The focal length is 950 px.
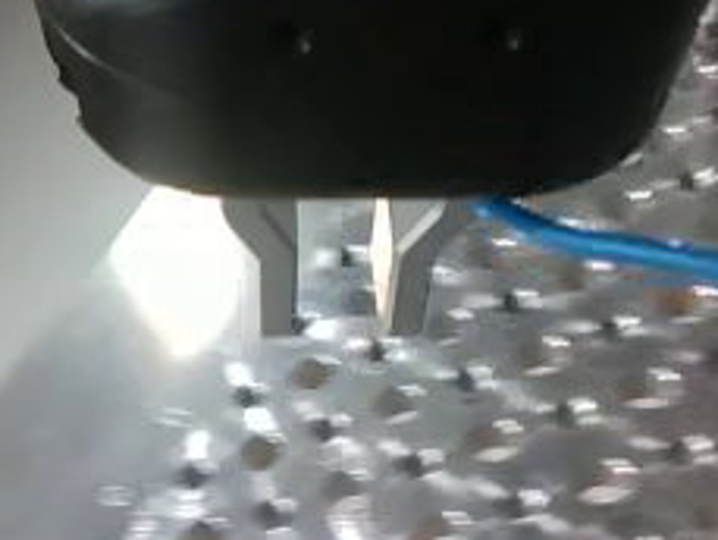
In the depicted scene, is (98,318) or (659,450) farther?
(98,318)

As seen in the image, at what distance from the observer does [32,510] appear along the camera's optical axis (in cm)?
19.2

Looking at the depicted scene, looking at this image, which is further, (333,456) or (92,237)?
(92,237)

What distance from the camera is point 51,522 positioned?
0.621 feet

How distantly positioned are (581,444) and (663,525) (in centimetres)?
2.0

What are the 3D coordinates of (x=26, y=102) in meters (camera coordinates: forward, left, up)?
(1.578, 0.563, 0.286)

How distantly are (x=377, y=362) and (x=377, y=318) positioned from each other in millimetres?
11

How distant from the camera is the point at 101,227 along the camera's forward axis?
51.67 inches

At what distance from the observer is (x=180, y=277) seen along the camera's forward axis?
0.23 m

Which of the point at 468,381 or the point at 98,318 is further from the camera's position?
the point at 98,318

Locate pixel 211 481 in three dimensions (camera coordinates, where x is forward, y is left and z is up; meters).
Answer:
(0.187, 0.029, -0.042)

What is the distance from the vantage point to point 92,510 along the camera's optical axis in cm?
18.9

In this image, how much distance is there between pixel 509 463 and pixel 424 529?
0.064ft

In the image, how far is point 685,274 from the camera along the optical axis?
19.2 cm

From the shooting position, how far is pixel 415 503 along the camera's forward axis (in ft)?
0.57

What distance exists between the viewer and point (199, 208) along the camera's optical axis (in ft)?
0.79

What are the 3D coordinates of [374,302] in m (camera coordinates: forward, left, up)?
(0.207, -0.003, -0.007)

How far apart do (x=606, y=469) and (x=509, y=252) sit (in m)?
0.05

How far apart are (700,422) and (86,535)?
117 millimetres

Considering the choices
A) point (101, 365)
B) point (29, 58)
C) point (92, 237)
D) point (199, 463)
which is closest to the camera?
point (199, 463)

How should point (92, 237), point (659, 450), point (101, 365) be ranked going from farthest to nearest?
point (92, 237) → point (101, 365) → point (659, 450)

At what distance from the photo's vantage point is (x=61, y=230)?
52.53 inches
